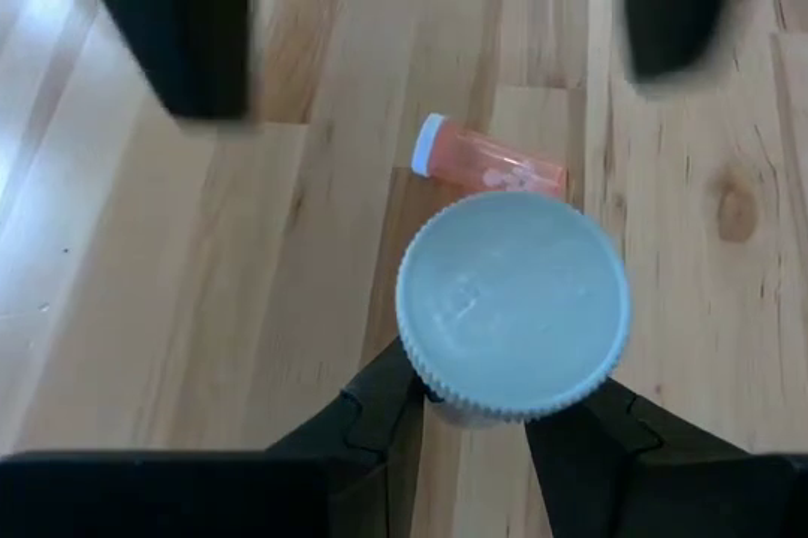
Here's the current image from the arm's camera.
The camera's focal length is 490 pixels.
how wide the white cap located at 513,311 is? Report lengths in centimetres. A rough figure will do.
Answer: 3 cm
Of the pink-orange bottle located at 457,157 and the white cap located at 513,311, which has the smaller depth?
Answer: the white cap
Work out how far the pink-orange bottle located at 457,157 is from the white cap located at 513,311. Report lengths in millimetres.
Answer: 156 mm
